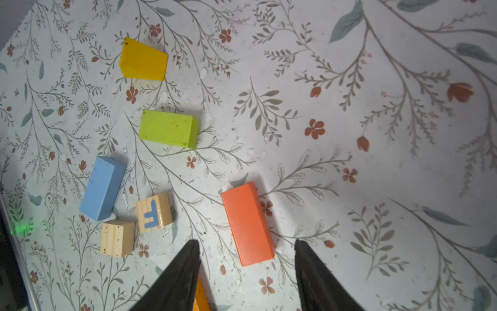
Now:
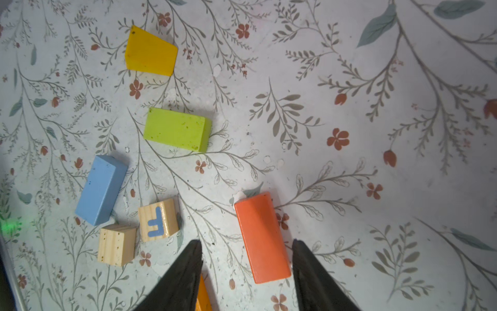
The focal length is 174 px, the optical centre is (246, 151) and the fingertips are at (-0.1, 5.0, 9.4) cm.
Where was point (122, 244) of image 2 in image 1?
[122, 236]
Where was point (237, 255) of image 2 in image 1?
[227, 242]
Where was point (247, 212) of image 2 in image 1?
[234, 201]
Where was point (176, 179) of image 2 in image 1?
[169, 174]
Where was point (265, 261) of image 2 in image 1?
[251, 245]
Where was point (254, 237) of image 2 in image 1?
[240, 224]
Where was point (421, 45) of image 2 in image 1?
[387, 37]
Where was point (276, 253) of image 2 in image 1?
[260, 237]
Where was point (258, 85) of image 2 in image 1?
[241, 84]
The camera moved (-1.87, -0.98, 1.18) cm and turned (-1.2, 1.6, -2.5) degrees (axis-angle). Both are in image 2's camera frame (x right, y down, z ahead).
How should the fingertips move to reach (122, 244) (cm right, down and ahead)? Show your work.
Match in image 1: (122, 236)
Lens distortion: small
Corrected for the turn = (122, 236) rotated by (1.2, -1.6, 2.5) degrees = (112, 228)
Disparity in y = 228 - 244 = -16 px
Pixels from centre = 228 - 151 = 77 px
Depth = (focal length * move down - pixels from centre * move ahead) / disparity = (174 * (-0.98) - 77 * 1.18) / (-16) = (-170.52 - 90.86) / (-16) = -261.38 / (-16) = 16.3 cm
Right of the camera ~ -11.6 cm
Down from the camera ~ 8.2 cm
Offset = (right, down, depth) - fingertips = (-11.6, 8.2, 16.3) - (-0.1, 5.0, 9.4) = (-11.5, 3.2, 6.9) cm
If I closed now, would that point be between the fingertips? no
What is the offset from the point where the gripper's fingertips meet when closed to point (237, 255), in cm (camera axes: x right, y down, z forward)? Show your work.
Match in image 1: (227, 242)
Lens distortion: small
Corrected for the turn = (227, 242) rotated by (1.2, -1.6, 2.5) degrees = (218, 237)
Disparity in x = 218 - 237 = -19 px
Pixels from centre = 218 - 246 = -28 px
Depth = (focal length * move right - pixels from centre * move ahead) / disparity = (174 * (-1.87) - (-28) * 1.18) / (-19) = (-325.38 - (-33.04)) / (-19) = -292.34 / (-19) = 15.4 cm
Right of the camera ~ -0.8 cm
Down from the camera ~ 8.6 cm
Offset = (right, down, depth) - fingertips = (-0.8, 8.6, 15.4) - (-0.1, 5.0, 9.4) = (-0.7, 3.6, 6.0) cm
If I closed now, would that point be between the fingertips? no
